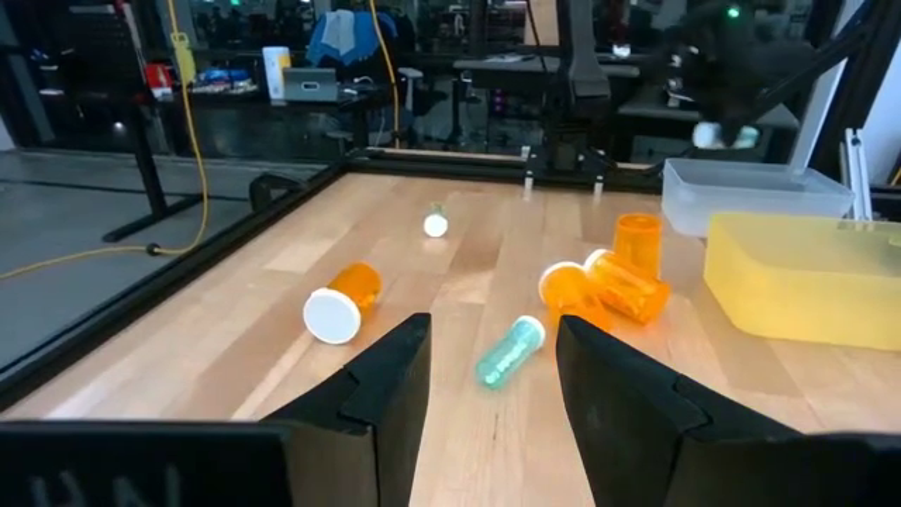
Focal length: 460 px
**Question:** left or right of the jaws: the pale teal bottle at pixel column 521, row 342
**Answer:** Right, as far as I can tell.

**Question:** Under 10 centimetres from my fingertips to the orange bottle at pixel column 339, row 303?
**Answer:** No

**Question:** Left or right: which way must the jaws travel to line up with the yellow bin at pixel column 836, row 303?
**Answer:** I'm going with right.

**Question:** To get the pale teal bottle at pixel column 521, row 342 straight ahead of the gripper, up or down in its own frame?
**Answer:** Shift down.

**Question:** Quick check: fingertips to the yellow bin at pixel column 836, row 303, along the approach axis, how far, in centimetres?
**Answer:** It's 21.9 centimetres.

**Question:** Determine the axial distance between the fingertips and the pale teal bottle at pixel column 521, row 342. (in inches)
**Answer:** 7.8 inches along the approach axis.

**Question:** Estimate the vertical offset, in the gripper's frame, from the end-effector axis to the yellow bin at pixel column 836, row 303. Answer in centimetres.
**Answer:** The up/down move of the end effector in its own frame that lines it up with the yellow bin at pixel column 836, row 303 is 9.6 centimetres down.

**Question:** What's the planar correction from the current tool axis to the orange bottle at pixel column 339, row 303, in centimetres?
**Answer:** It's 9.9 centimetres left and 9.7 centimetres down in the gripper's frame.

